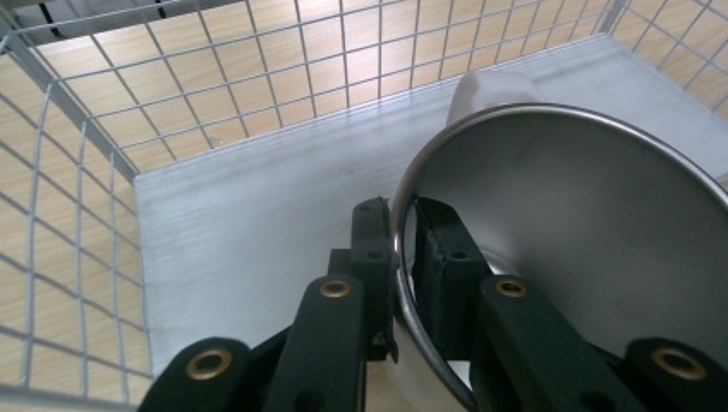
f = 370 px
Taking the surface at (699, 127) as the reference, how far behind it is the surface at (48, 50) in depth in meters? 0.08 m.
I'm wondering how far the surface at (48, 50) is from the surface at (699, 127). [meters] 0.54 m.
Need the farther of the surface at (679, 278) and the surface at (193, 339) from the camera. The surface at (193, 339).
What's the length of the vector from the surface at (533, 69) to the surface at (222, 236) in meters? 0.26 m.
The surface at (533, 69) closer than the surface at (18, 220)? No.
The surface at (222, 236): less than 0.09 m from camera? No.
Roughly how far is the surface at (679, 278) from the surface at (18, 220) in the actual scene in meters? 0.34 m.
